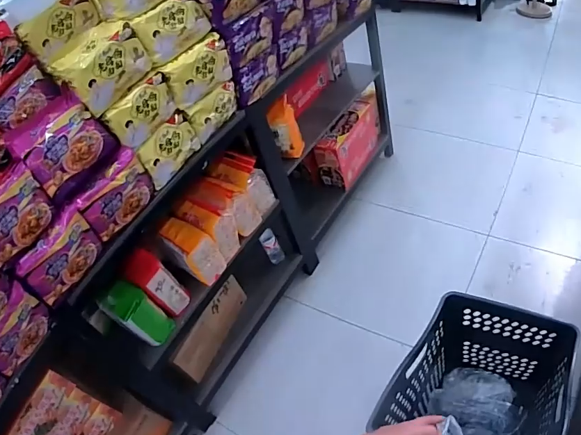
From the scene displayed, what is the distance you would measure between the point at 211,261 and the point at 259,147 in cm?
37.9

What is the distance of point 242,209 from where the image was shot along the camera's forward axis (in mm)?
1339

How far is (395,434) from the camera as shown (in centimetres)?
49.6

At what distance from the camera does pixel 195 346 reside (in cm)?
137.6

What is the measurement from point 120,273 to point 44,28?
0.66 metres

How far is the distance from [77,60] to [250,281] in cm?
108.5

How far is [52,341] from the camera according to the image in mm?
909

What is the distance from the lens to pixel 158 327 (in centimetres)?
119.4

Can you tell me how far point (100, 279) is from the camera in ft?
3.31

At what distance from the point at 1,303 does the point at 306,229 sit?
1.25 meters

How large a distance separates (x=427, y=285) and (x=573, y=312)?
1.949ft

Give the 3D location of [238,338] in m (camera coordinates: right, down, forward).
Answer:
(-0.203, 0.446, 1.546)

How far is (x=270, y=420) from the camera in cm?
135.7

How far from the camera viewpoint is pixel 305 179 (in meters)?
1.98

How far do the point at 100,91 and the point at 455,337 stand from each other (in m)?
1.16

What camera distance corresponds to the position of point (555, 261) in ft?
5.03

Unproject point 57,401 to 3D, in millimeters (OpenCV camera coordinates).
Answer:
(-695, 519, 1019)

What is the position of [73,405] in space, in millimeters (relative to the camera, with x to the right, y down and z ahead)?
(-673, 550, 1073)
